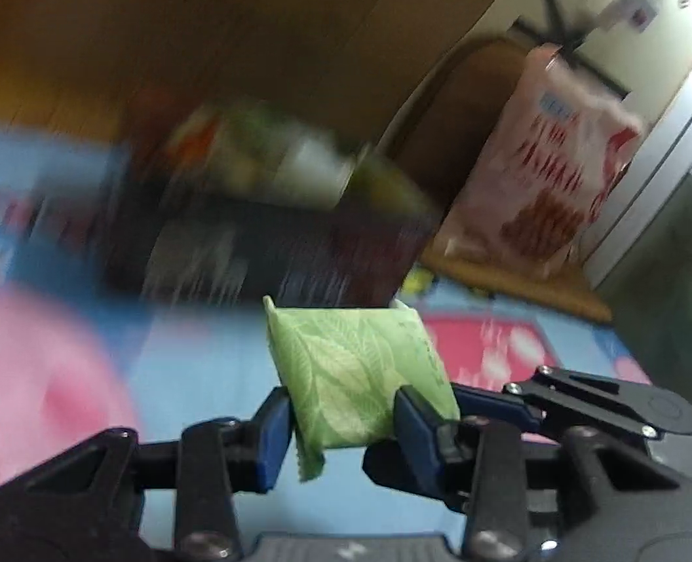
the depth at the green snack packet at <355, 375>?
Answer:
Roughly 5.7 in.
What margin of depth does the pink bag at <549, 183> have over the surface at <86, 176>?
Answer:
Looks like 5.4 in.
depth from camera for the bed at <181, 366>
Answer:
That's 9.1 in.
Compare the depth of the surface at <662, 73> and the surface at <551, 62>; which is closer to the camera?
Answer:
The surface at <551, 62> is nearer.
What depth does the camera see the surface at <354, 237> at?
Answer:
Looks like 11.2 in.
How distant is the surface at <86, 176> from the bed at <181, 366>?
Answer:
7.0 in or so.
